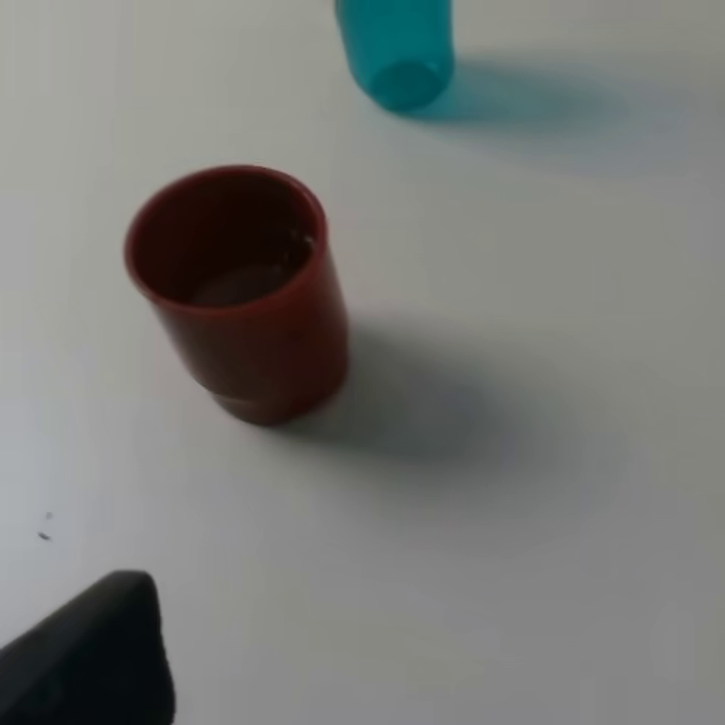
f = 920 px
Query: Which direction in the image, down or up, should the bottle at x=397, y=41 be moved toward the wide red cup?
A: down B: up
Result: A: down
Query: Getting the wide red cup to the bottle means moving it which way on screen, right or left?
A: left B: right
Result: B: right
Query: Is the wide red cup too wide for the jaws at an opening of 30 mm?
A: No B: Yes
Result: B: Yes
